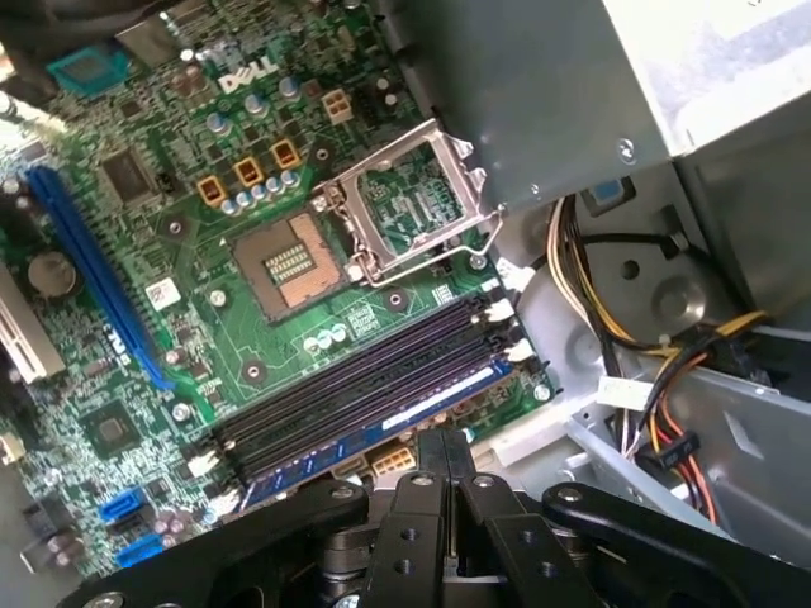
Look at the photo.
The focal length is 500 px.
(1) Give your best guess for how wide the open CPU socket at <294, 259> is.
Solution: 1.6 inches
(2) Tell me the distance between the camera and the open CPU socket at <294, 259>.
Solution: 9.1 inches
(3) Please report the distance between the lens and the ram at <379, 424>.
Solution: 8.7 inches
